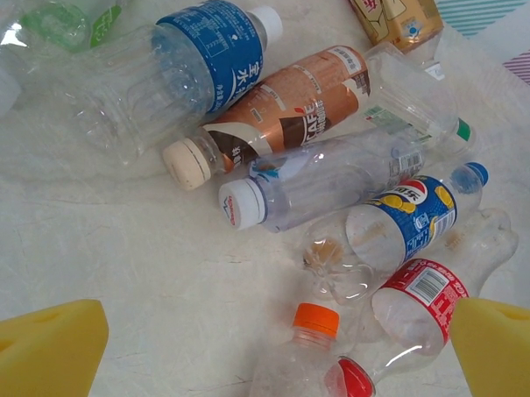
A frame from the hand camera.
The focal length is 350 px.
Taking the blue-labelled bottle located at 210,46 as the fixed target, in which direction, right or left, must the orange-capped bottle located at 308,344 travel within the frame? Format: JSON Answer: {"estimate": "left"}
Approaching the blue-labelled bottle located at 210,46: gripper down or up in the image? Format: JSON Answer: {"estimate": "up"}
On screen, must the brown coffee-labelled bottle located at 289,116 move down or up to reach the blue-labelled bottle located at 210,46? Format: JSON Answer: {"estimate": "up"}
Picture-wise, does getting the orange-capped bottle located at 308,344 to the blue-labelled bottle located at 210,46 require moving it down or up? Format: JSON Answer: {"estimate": "up"}
